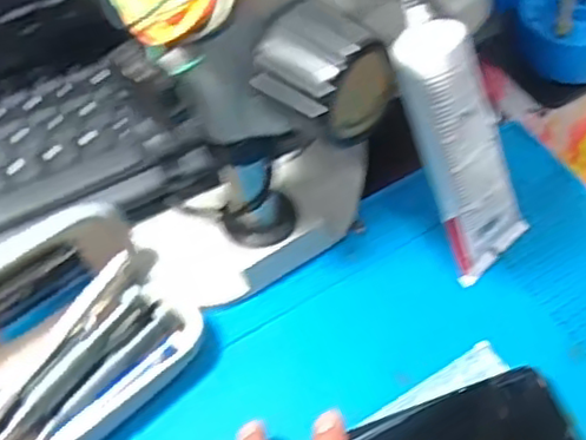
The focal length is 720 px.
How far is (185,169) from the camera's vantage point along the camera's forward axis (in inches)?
15.33

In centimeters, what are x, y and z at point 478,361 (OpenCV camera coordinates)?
(10.0, 7.7, 37.8)

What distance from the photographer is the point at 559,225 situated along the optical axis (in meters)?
0.43

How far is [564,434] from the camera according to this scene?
0.34m

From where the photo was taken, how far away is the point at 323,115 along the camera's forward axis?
30.0 cm

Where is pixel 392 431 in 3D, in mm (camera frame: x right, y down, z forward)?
(50, 107, 356)

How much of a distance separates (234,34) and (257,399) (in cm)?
18.8

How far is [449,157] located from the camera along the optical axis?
37.3cm

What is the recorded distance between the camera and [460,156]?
1.226 ft

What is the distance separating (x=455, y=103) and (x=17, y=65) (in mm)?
263

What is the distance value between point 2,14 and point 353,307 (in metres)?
0.23

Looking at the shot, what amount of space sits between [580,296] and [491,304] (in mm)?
54

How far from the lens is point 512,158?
0.47 metres

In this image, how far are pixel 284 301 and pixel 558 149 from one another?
211mm

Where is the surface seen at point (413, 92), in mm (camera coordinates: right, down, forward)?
(60, -62, 358)

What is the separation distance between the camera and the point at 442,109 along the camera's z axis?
35.7 cm

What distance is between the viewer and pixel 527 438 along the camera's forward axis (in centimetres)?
33.9

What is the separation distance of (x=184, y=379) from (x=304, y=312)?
0.07m
